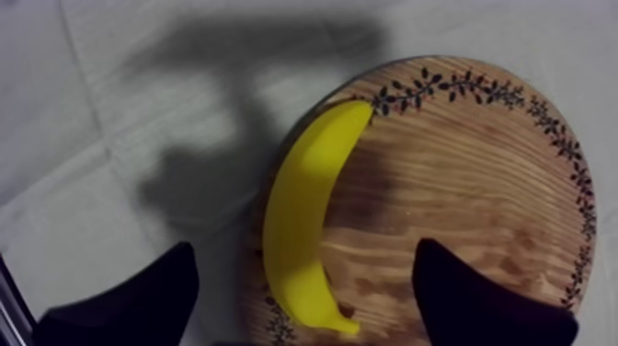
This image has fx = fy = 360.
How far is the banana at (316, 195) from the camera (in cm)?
20.5
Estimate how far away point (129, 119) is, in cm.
20.8
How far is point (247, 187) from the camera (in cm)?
22.0
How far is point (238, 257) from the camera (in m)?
0.221
